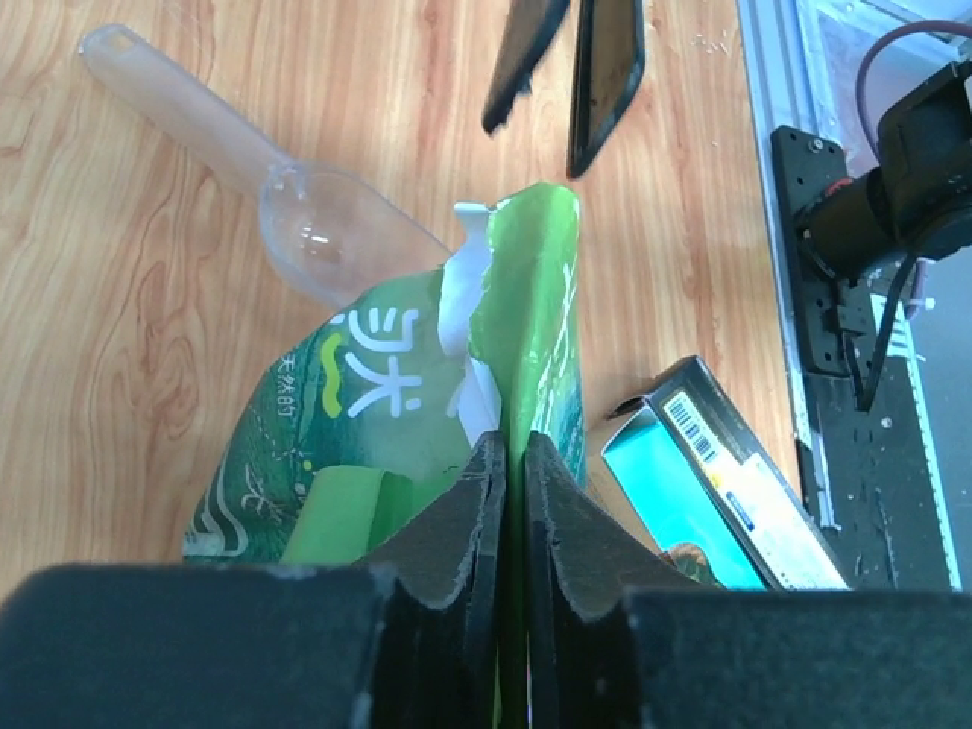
Query: Please say if the translucent scoop near (x=345, y=242) is on the left or right of the tool.
Result: Left, I think.
Query: Would a 10 inches advance of the TCP along its approach vector fall short of the translucent scoop near (x=345, y=242)? Return a boolean.
Result: false
